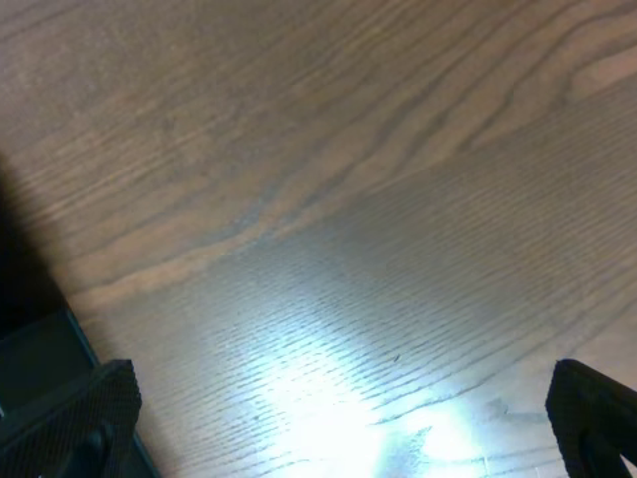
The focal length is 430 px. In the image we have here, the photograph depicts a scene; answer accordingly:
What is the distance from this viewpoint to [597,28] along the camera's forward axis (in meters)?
0.264

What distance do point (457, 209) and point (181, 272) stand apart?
7.92 inches

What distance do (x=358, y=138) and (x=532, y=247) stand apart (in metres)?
0.143

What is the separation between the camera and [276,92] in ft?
0.940

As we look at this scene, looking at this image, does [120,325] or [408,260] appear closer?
[408,260]

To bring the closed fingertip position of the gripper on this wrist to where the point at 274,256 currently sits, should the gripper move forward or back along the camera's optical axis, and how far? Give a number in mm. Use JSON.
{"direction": "forward", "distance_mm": 214}

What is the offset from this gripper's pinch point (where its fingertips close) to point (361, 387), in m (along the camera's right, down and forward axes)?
(0.028, 0.077, 0.229)

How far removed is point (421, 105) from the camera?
0.281m

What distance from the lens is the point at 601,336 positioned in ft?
0.992

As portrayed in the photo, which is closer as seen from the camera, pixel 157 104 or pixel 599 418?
pixel 599 418

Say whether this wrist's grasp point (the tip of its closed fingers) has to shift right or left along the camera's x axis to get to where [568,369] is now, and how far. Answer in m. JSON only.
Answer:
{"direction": "right", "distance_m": 0.047}

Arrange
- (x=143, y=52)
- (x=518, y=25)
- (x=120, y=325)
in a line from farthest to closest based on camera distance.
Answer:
1. (x=120, y=325)
2. (x=143, y=52)
3. (x=518, y=25)

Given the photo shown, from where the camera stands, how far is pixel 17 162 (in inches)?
12.15

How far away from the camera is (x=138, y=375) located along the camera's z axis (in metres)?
0.335

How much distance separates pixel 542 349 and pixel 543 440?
0.075 meters

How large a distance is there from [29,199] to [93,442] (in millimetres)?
290

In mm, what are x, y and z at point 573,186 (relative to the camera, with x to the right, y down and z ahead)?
(175, -36, 284)

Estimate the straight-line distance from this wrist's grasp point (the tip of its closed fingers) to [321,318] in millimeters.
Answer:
222

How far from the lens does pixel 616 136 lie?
0.903ft

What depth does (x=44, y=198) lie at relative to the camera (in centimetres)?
31.2

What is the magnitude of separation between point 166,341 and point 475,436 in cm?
24.6

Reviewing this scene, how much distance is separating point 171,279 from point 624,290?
32.5 centimetres

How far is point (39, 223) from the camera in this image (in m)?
0.316

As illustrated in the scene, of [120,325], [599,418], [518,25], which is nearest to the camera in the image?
[599,418]

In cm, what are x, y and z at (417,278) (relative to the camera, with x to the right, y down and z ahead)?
(7.1, 2.8, 30.4)

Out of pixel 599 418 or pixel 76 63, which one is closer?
pixel 599 418

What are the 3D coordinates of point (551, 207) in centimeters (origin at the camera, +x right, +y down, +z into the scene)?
(16.1, -2.1, 28.8)
